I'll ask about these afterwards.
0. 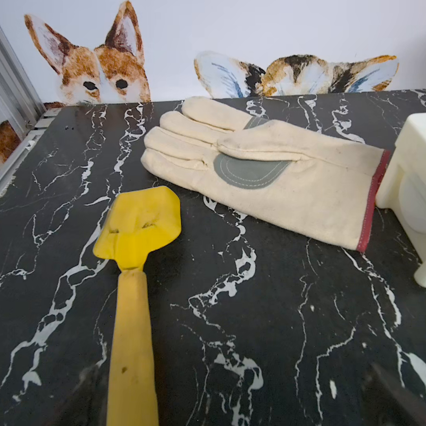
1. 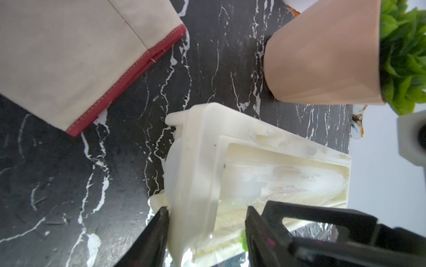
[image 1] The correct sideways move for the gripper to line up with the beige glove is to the left.
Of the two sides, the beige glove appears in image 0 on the right.
